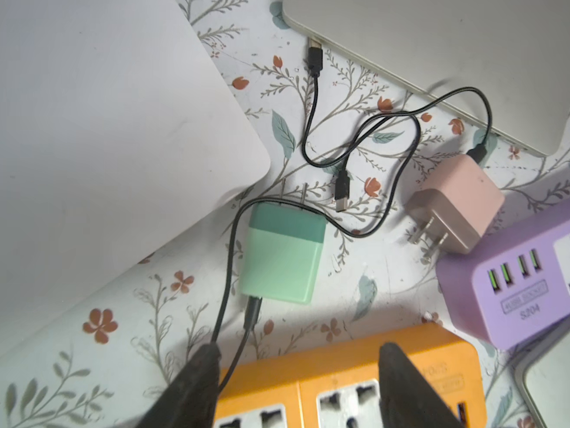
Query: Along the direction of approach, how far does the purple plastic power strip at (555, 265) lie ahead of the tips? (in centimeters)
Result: 7.5 centimeters
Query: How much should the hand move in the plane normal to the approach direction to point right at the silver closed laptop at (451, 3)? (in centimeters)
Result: right 9.3 centimeters, up 10.6 centimeters
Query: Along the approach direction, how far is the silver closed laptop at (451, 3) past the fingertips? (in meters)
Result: 0.152 meters
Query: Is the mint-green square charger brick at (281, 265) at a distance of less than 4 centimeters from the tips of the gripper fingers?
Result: no
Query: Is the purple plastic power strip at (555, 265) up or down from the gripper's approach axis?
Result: down
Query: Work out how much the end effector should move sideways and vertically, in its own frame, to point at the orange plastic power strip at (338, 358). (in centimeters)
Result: right 1.8 centimeters, down 5.7 centimeters
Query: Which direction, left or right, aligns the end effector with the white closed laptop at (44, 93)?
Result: left
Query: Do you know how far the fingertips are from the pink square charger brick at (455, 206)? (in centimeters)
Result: 12.4 centimeters
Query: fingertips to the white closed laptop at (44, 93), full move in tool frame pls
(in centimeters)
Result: left 12.7 centimeters, up 6.5 centimeters, forward 8.5 centimeters
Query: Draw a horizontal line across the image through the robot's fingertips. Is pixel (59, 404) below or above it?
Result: below
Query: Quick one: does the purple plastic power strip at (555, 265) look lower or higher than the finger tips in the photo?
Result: higher
